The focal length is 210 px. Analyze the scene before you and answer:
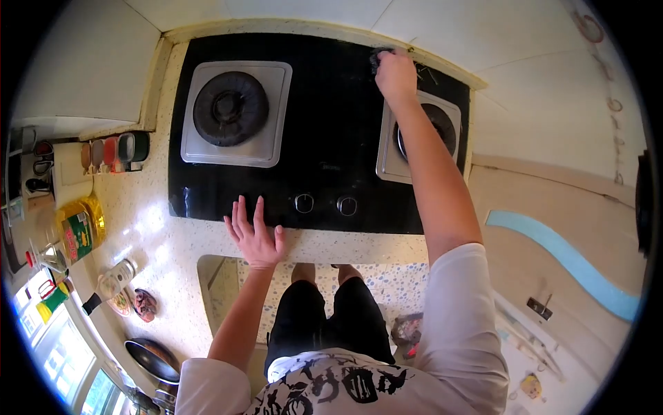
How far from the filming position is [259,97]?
14.67 inches

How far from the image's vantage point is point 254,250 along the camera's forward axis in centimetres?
42.7

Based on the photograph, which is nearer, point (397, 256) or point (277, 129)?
point (277, 129)

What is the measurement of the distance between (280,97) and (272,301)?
1390 millimetres

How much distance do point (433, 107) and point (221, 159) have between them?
0.50 metres

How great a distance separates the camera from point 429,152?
28.5 centimetres

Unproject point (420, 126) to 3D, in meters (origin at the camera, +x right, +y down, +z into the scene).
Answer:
(0.150, -0.121, 0.301)

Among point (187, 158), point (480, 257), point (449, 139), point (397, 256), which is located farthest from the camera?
point (397, 256)

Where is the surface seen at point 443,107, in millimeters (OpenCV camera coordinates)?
(306, -248, 453)

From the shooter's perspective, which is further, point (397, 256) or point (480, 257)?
point (397, 256)

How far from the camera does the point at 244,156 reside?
412mm

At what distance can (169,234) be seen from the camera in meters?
0.44

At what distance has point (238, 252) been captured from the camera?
47.5 cm

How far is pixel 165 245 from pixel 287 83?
0.51 metres

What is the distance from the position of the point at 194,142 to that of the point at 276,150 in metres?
0.19

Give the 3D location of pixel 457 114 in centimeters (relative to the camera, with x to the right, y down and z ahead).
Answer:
(35.4, -23.6, 45.9)

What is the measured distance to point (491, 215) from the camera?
3.524ft

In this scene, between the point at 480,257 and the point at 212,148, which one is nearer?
the point at 480,257

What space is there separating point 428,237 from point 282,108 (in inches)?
14.41

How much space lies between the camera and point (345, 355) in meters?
0.44

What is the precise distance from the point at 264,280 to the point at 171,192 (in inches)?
79.47

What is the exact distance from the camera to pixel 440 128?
43.3 cm

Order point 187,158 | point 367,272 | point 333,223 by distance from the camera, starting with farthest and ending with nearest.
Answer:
point 367,272, point 333,223, point 187,158
